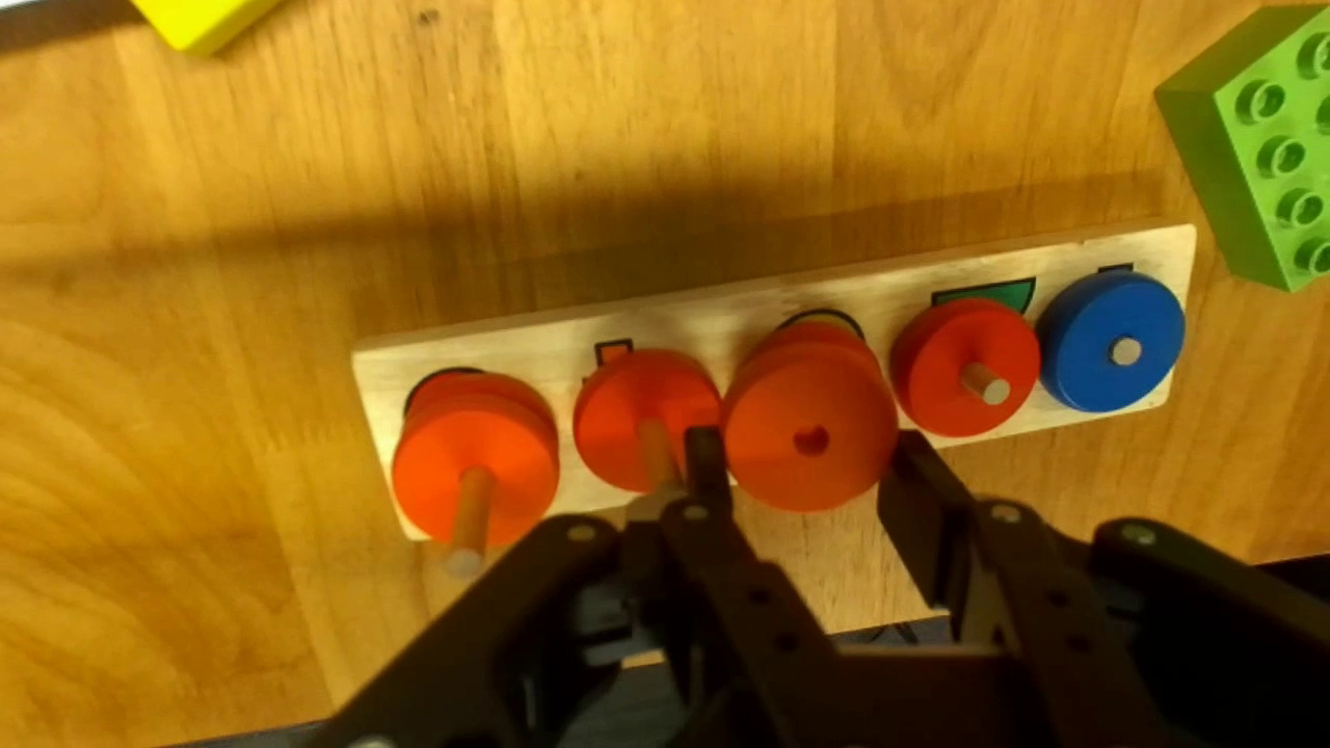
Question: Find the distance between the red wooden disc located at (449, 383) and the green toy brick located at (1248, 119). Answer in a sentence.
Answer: I get 19 cm.

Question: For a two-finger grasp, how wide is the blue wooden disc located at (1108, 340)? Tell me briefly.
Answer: About 3 cm across.

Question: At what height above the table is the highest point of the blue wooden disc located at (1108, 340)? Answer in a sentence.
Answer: It reaches 3 cm.

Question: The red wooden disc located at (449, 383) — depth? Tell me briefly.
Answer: Estimated at 17 cm.

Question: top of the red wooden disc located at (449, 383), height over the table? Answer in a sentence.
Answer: Its top is 2 cm up.

